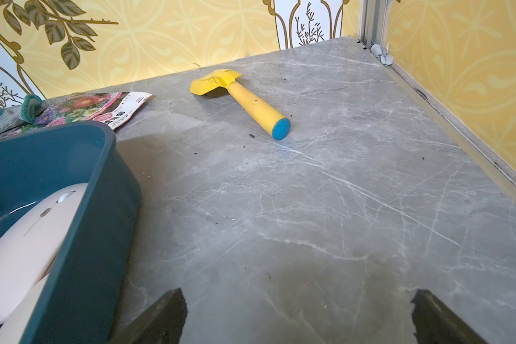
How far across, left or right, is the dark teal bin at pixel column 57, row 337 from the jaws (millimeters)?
left by 110 millimeters
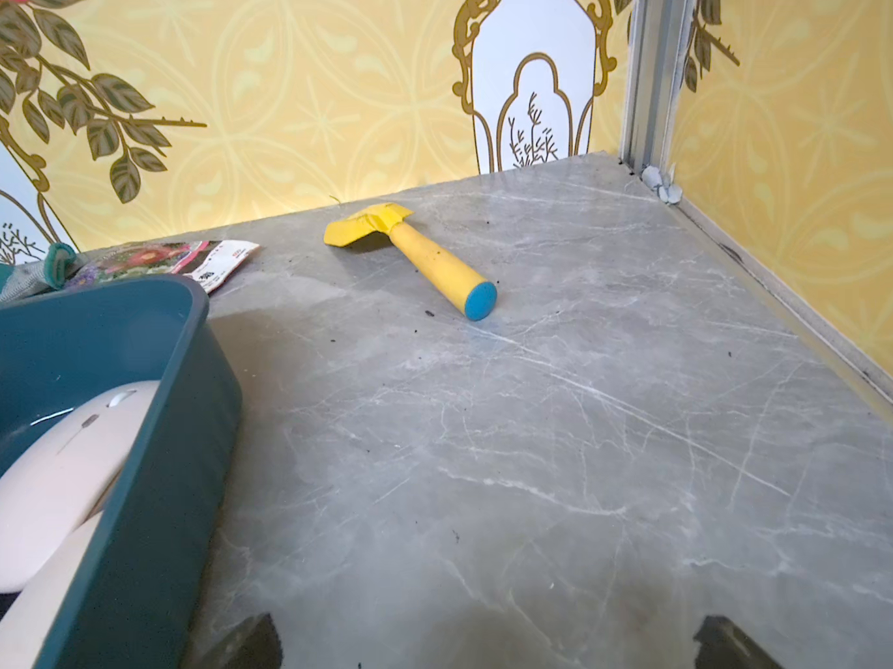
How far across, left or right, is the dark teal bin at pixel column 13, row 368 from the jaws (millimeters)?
left by 253 millimeters
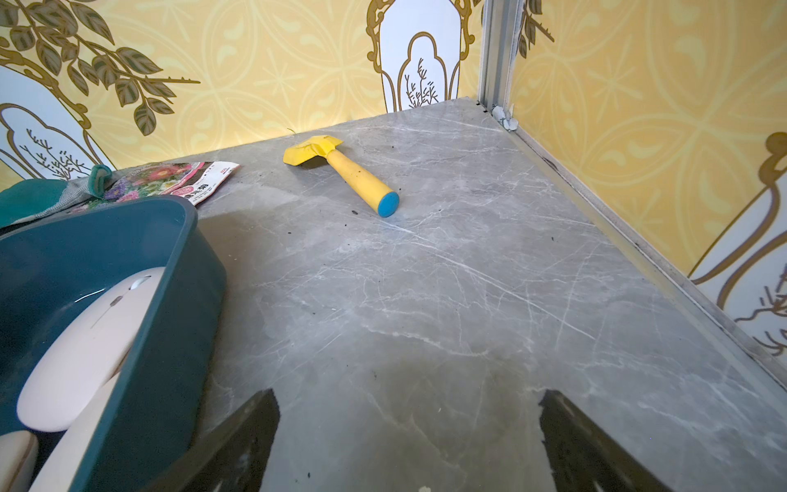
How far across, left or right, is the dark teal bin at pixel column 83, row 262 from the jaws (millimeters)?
left by 253 millimeters
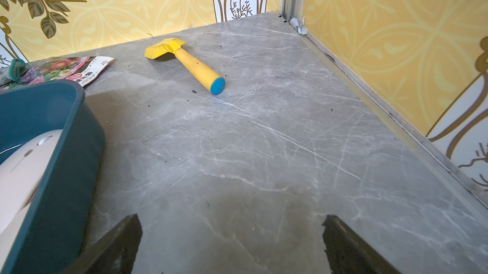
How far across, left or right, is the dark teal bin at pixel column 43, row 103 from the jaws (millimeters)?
left by 206 millimeters
